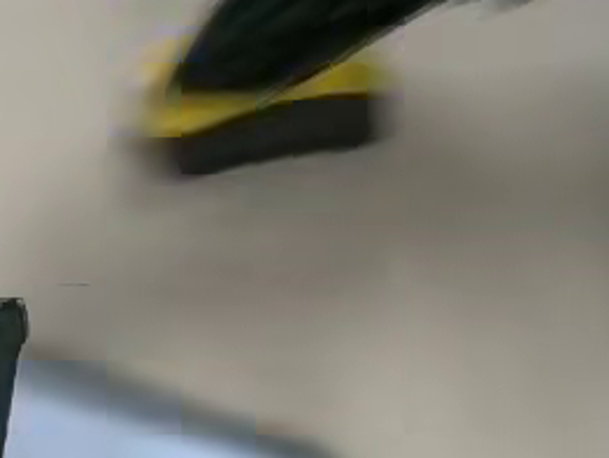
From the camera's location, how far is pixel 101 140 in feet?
0.887

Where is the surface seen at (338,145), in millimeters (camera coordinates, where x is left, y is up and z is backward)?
(-9, 23, -255)

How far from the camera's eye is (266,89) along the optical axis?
22.5cm

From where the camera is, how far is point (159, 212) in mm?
249

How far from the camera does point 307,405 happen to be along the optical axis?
20.5 cm

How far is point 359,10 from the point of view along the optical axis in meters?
0.207

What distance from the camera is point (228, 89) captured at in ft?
0.736

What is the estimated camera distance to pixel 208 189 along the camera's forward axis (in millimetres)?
253

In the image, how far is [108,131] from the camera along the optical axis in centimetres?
27.2

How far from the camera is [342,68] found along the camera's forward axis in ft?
0.805
